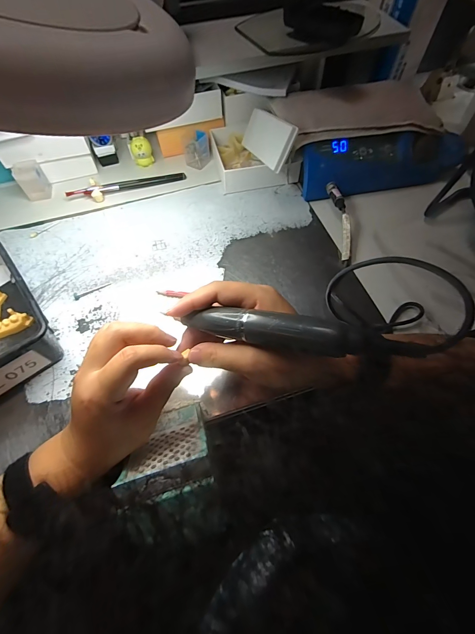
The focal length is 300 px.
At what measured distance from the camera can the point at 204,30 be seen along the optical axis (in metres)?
0.48

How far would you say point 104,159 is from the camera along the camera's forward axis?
1.751ft

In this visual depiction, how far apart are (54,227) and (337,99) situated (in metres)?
0.49

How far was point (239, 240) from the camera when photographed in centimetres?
44.3

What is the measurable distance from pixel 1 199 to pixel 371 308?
600 millimetres

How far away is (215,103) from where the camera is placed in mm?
492

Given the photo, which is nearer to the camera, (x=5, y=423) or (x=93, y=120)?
(x=93, y=120)

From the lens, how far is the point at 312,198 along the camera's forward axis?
47.2 cm

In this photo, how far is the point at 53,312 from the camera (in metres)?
0.39

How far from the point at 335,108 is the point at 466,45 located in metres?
0.31

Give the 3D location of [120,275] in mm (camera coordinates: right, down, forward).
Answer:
(-162, -57, 418)

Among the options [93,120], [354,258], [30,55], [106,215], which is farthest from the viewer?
[106,215]

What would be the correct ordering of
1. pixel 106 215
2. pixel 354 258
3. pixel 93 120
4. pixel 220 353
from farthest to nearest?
pixel 106 215
pixel 354 258
pixel 220 353
pixel 93 120

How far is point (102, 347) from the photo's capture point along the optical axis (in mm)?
240

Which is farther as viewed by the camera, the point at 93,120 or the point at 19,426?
the point at 19,426

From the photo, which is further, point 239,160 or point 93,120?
point 239,160

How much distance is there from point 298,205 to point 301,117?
12.7 centimetres

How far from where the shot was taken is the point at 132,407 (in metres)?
0.25

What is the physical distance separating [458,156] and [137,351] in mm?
578

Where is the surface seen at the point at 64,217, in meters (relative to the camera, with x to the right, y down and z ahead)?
(-0.280, -0.161, 0.488)

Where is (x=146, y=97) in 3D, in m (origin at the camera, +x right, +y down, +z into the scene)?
(-0.052, -0.125, 0.172)

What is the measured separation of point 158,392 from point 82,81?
0.718 feet

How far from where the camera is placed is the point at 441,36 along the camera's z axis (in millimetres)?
619
